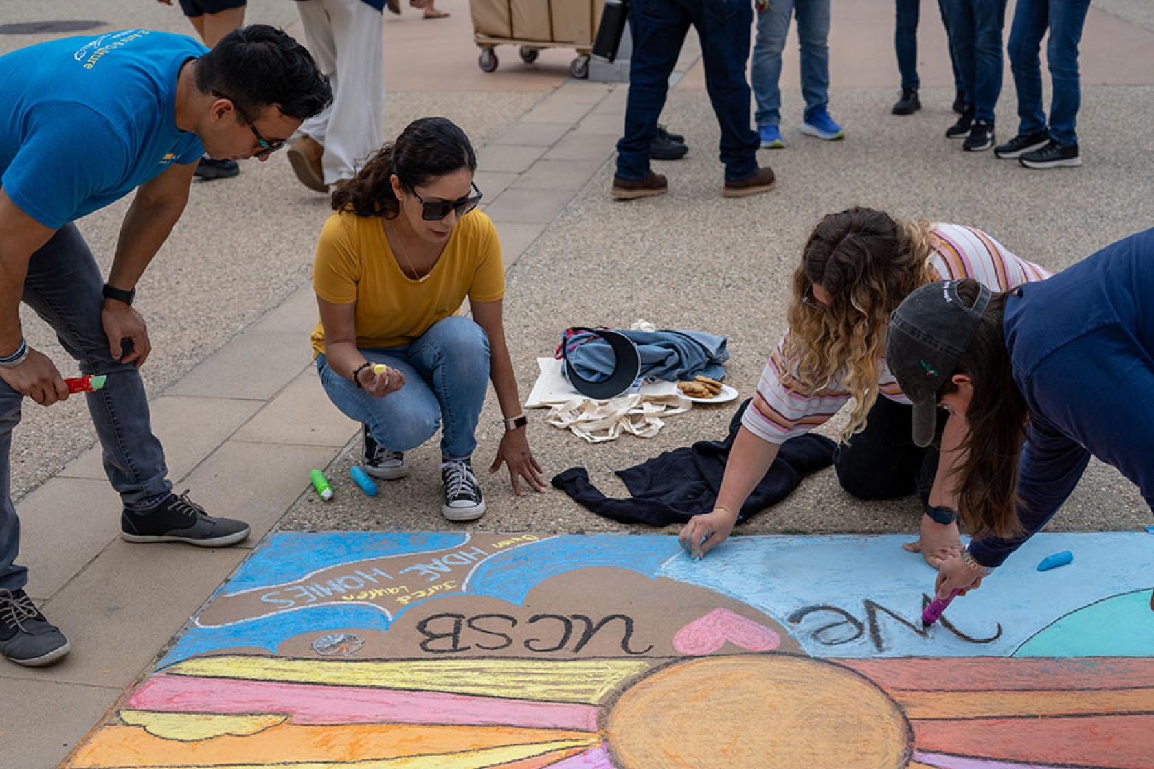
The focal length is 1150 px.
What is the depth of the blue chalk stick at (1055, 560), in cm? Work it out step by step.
Edge pixels: (1036, 566), (1073, 555)
True size: about 8.8 cm
Apparent size = sqrt((1073 - 1036)^2 + (566 - 555)^2) = 39 px
Depth = focal length * true size / apparent size = 1150 * 8.8 / 39 = 259.5 cm
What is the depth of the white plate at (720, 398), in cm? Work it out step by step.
Edge pixels: (690, 401), (737, 390)
True size: about 14.9 cm
Apparent size = sqrt((737 - 690)^2 + (401 - 390)^2) = 48 px
Depth = focal length * true size / apparent size = 1150 * 14.9 / 48 = 357.0 cm
